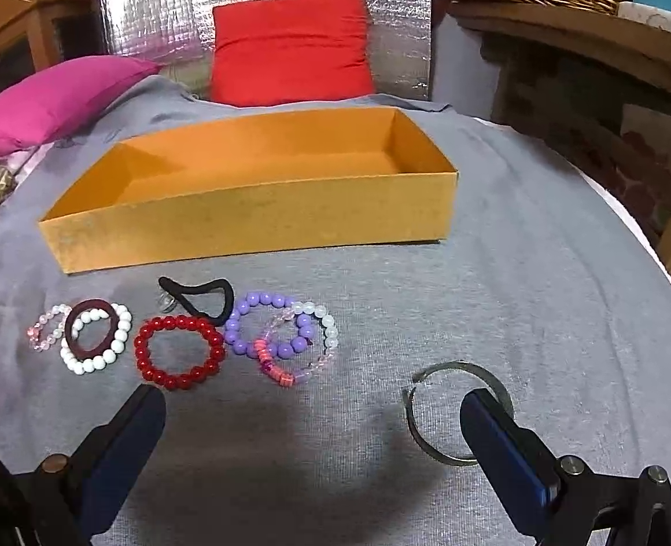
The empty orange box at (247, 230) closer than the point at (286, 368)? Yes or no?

No.

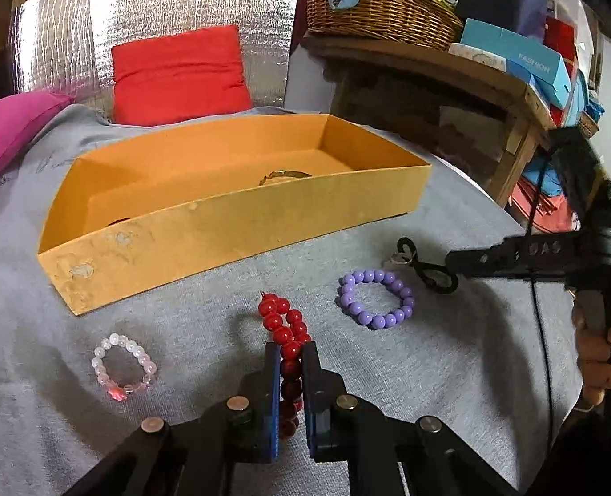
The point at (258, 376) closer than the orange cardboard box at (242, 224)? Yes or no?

Yes.

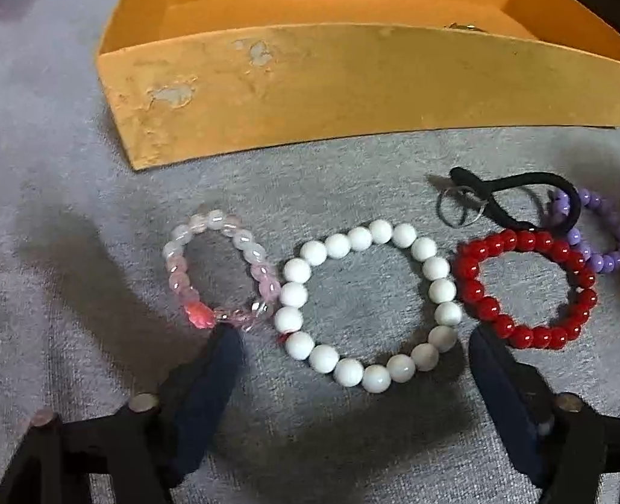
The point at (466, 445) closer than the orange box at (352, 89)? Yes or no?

Yes.

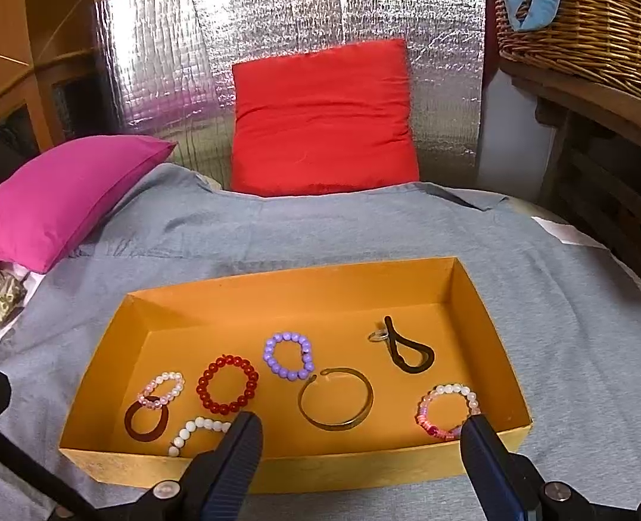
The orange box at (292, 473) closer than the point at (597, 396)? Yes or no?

Yes.

